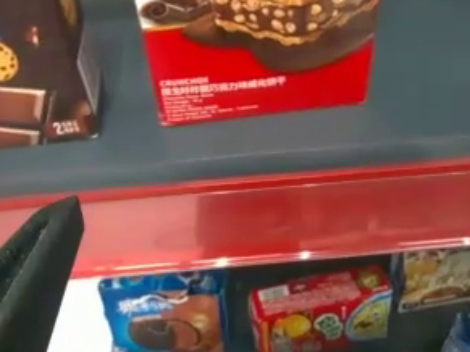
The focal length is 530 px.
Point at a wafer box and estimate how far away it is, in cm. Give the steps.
Position in the image: (257, 18)
Edges: (144, 38), (372, 38)
Apparent size = 372 - 144 = 228 px
True size ≈ 10.9 cm
Distance = focal length * true size / apparent size = 530 * 10.9 / 228 = 25.3 cm
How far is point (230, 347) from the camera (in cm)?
63.6
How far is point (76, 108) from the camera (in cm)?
27.2
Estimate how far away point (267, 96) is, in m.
0.273
